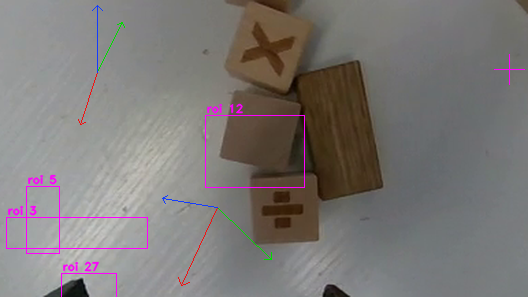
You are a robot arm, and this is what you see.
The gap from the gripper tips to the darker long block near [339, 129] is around 13.1 centimetres.
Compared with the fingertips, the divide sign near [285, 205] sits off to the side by 3.4 centimetres right.
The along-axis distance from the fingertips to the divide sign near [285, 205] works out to 8.0 centimetres.
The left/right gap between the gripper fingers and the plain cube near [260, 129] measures 2.2 centimetres right.
